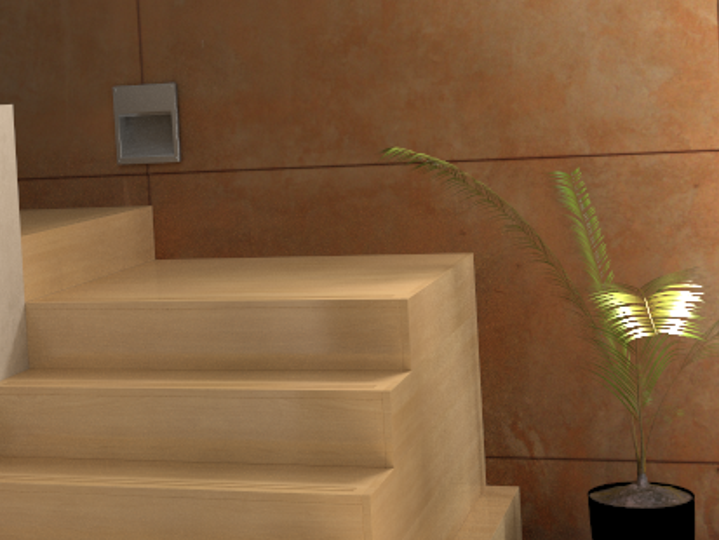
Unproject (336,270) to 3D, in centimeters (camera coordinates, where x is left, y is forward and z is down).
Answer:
(7, 455, 0)

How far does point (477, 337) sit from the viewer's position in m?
4.89

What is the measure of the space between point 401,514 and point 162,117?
6.16ft

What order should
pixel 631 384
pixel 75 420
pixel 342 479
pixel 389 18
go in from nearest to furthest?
pixel 342 479
pixel 75 420
pixel 631 384
pixel 389 18

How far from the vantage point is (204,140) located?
5016mm

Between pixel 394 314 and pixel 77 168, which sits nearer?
pixel 394 314

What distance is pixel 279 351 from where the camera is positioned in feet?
13.1

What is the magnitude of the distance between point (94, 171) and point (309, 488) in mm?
1942

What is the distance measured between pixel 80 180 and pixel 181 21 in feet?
2.11

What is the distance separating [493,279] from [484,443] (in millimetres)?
509

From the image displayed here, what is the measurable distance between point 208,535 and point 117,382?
545 mm

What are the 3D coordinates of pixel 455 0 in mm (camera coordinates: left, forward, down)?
(-294, 4772, -827)

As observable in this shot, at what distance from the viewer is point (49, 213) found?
4.97 metres

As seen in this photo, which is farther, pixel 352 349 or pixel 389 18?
pixel 389 18

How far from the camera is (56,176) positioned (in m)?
5.15

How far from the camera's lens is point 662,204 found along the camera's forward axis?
4.71 metres

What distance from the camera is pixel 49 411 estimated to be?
3886 millimetres

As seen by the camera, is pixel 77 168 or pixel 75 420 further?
pixel 77 168

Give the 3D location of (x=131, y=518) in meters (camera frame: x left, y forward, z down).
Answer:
(0.53, 3.59, 0.57)

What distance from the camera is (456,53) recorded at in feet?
15.7

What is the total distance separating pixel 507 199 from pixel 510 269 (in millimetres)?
213

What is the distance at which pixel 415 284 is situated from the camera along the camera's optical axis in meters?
4.16

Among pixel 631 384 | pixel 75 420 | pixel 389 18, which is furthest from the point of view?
pixel 389 18
